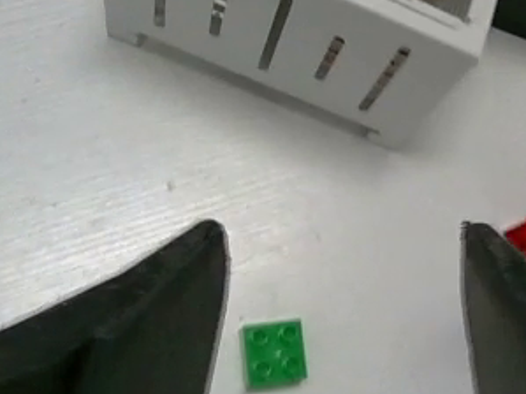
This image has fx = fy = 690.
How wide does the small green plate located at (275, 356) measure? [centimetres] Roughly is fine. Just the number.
3
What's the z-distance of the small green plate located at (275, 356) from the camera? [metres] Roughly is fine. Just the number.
0.36
